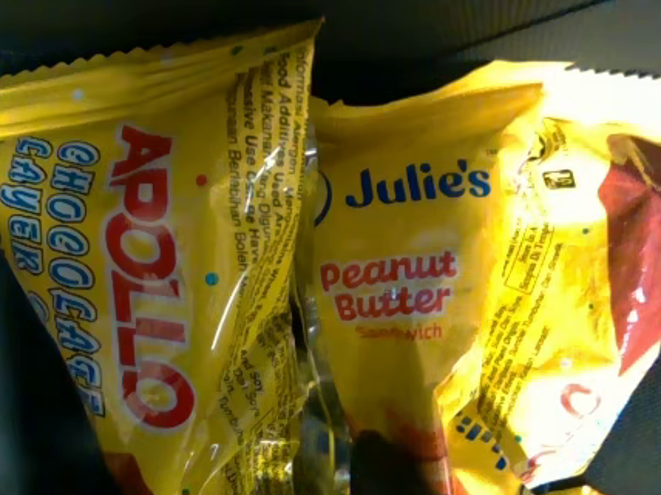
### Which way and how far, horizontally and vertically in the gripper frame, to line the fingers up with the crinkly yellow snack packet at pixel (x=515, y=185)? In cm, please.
Right: 4 centimeters and up: 5 centimeters

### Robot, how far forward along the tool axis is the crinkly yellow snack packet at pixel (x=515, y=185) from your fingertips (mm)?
14 millimeters

